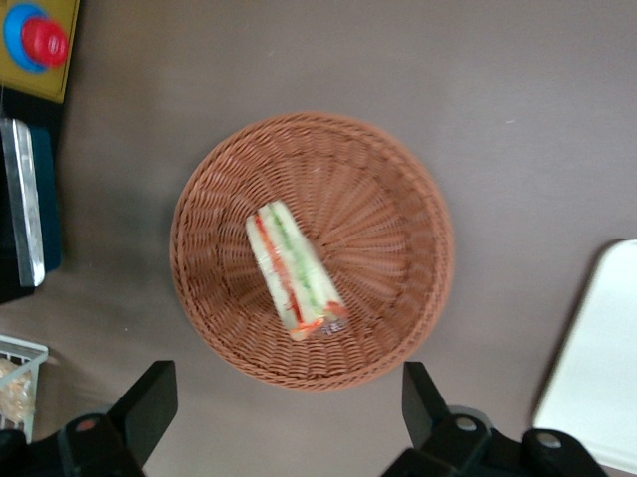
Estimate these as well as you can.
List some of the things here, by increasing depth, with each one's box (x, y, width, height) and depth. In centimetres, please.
wrapped sandwich: [246, 201, 101, 140]; 34.2 cm
red emergency stop button: [21, 17, 48, 51]; 35.9 cm
brown wicker basket: [170, 112, 283, 279]; 42.7 cm
white tray: [534, 240, 103, 233]; 45.1 cm
white plastic basket: [0, 335, 49, 107]; 49.8 cm

